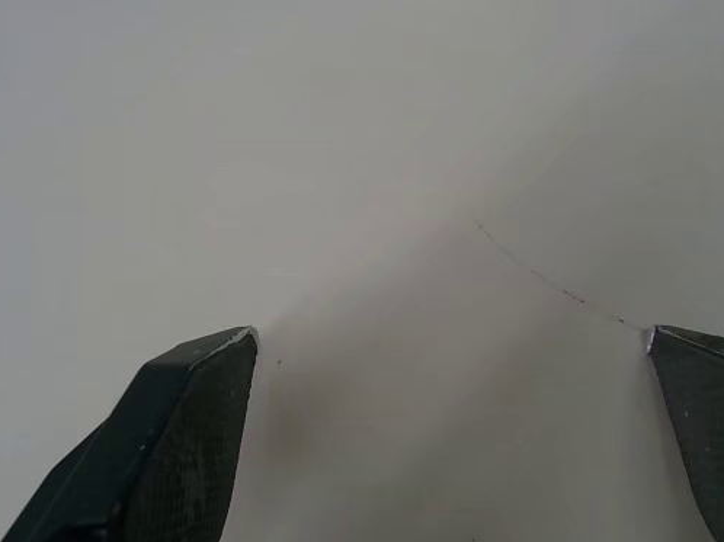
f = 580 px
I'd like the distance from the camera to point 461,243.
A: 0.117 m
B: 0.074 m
A: 0.117 m
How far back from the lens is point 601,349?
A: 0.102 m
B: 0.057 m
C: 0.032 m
A: 0.102 m
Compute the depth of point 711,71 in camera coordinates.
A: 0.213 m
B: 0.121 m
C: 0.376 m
B: 0.121 m
